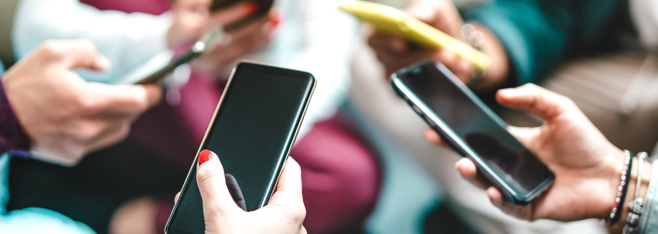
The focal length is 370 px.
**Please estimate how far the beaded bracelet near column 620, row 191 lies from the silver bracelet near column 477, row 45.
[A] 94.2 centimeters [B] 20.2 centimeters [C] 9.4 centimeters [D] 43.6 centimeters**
B

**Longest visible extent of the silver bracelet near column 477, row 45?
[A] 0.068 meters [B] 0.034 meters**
A

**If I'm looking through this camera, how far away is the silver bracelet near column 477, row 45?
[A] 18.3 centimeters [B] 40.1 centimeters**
B

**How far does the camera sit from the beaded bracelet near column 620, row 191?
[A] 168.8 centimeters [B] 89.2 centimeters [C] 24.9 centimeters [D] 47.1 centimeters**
C

